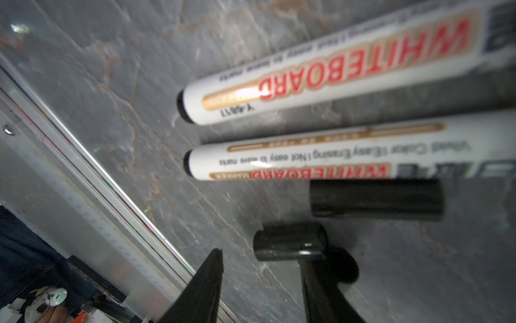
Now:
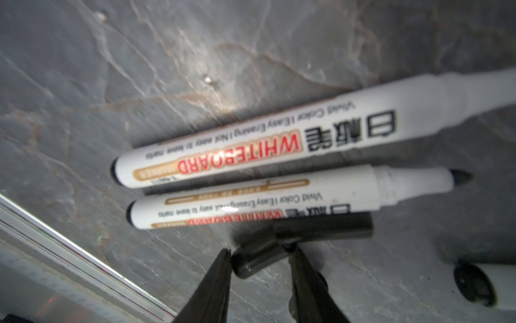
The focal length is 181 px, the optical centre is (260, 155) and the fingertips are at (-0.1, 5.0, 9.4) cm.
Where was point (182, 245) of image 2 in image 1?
[229, 211]
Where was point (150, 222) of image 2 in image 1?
[208, 171]
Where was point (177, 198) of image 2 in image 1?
[241, 145]
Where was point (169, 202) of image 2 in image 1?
[232, 149]
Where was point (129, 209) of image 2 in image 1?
[186, 157]
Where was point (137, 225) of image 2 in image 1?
[194, 174]
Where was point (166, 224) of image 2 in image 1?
[226, 175]
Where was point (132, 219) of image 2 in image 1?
[190, 167]
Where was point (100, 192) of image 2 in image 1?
[158, 139]
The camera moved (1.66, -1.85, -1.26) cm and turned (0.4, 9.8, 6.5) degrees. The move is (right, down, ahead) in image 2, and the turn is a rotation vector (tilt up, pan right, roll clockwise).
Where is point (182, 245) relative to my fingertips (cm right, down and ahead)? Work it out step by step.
In image 1: (229, 211)
Lens distortion: small, but non-square pixels can throw off triangulation
Depth by eye ≈ 11.1 cm
Right of the camera ≈ -4.8 cm
Down from the camera ≈ 5.2 cm
From the fingertips = (right, down, depth) - fingertips = (-4.8, 5.2, 11.1) - (-0.1, 5.0, 9.4) = (-4.7, 0.2, 1.7) cm
If I closed now, would that point be between the fingertips? maybe
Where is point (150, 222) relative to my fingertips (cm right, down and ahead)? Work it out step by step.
In image 1: (208, 171)
Lens distortion: small, but non-square pixels can throw off triangulation
Depth by eye ≈ 7.8 cm
Right of the camera ≈ -4.8 cm
Down from the camera ≈ 2.7 cm
From the fingertips = (right, down, depth) - fingertips = (-4.8, 2.7, 7.8) - (-0.1, 5.0, 9.4) = (-4.7, -2.3, -1.6) cm
If I closed now, would that point be between the fingertips? no
